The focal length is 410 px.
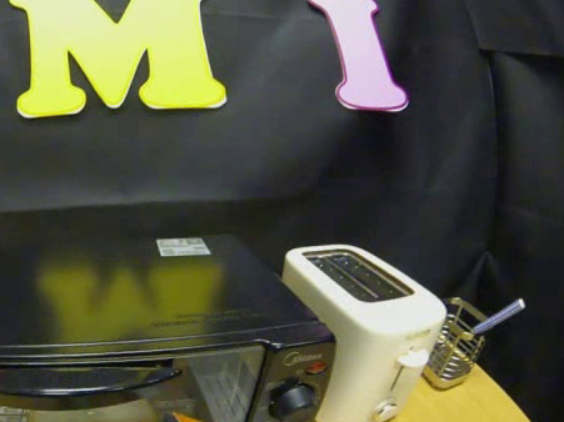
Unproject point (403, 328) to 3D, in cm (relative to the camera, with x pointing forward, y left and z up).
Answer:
(34.2, -12.1, -10.9)

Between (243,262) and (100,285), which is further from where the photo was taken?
(243,262)

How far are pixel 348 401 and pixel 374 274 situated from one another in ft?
0.528

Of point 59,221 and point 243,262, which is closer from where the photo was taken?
point 243,262

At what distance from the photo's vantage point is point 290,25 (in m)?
0.680

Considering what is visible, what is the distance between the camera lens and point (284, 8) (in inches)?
26.56

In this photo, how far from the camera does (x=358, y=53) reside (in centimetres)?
72.0

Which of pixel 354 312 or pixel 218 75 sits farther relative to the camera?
pixel 218 75

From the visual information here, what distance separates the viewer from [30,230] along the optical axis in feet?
1.761

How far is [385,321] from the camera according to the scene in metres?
0.347

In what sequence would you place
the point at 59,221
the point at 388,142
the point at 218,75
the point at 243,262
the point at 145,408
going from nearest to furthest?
1. the point at 145,408
2. the point at 243,262
3. the point at 59,221
4. the point at 218,75
5. the point at 388,142

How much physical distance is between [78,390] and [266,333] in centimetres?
11.9

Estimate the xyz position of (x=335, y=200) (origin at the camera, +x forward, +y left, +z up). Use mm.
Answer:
(747, -103, 23)

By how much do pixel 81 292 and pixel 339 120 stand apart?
0.593 metres

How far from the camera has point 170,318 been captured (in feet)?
0.790

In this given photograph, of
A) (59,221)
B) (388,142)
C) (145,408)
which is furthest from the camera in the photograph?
(388,142)

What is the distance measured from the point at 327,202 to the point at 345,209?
4.6 centimetres

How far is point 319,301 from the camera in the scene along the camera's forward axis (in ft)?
1.322

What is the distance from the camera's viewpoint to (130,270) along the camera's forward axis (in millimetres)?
307

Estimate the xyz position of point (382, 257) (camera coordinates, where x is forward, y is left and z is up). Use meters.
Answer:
(0.828, -0.219, -0.099)

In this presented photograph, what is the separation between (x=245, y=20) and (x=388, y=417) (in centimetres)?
69.2

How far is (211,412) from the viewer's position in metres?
0.234

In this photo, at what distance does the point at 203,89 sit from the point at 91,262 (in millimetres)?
433
